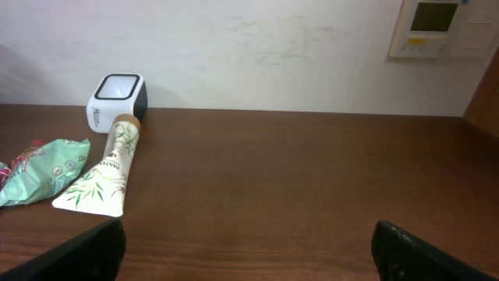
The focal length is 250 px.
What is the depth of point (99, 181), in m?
0.324
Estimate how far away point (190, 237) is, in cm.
29.5
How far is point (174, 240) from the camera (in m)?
0.290
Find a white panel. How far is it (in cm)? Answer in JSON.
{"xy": [437, 28], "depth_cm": 53.1}
